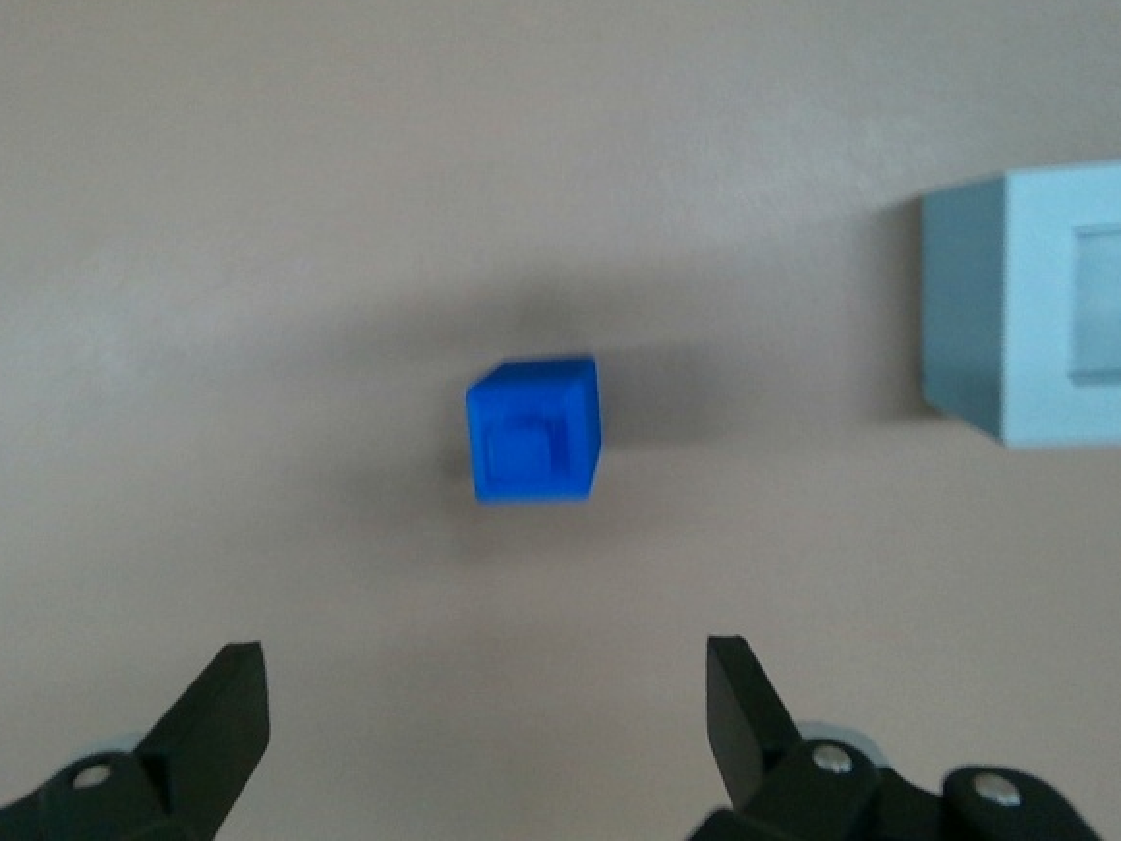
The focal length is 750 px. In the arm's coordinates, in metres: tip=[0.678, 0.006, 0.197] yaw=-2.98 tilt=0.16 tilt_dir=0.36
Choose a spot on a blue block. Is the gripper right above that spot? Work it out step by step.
Blue block: pixel (534, 430)
Going straight down, the gripper lands at: (569, 466)
Gap right in the picture ≈ -0.013 m
Gap up in the picture ≈ 0.014 m
Picture right, in the arm's axes = (cos(yaw), sin(yaw)) = (cos(-2.98), sin(-2.98)) = (-0.987, -0.161)
Picture up, in the arm's axes = (-sin(yaw), cos(yaw)) = (0.161, -0.987)
Move = gap right × picture right + gap up × picture up = -0.013 × (-0.987, -0.161) + 0.014 × (0.161, -0.987) = (0.015, -0.012) m
New position = tip + move = (0.678, 0.006) + (0.015, -0.012) = (0.693, -0.006) m
Distance to move = √(0.015² + (-0.012)²) = 0.019 m
Lined up (within 0.02 m)? 0.019 < 0.02, so yes
